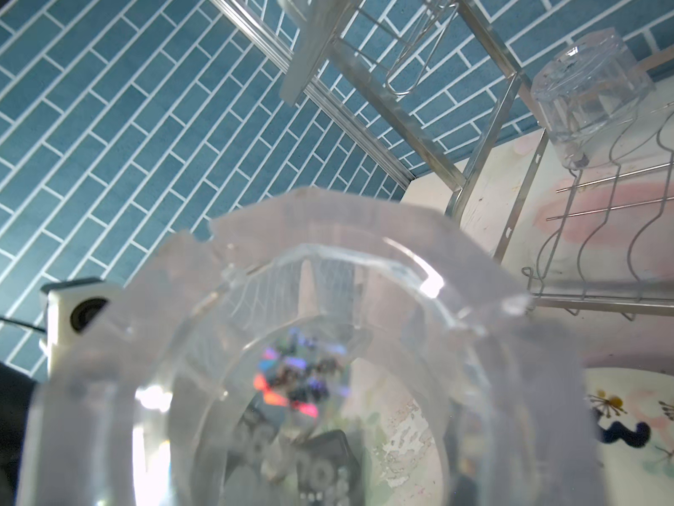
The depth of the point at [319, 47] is 161 millimetres.
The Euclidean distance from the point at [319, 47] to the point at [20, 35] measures 706 millimetres.
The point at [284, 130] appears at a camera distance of 708 millimetres.
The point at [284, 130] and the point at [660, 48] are 624 millimetres apart.
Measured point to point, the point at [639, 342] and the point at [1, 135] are 914 millimetres apart.
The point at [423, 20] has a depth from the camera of 491 millimetres.
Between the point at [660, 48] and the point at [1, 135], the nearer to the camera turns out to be the point at [660, 48].
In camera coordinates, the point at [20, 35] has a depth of 508 millimetres.
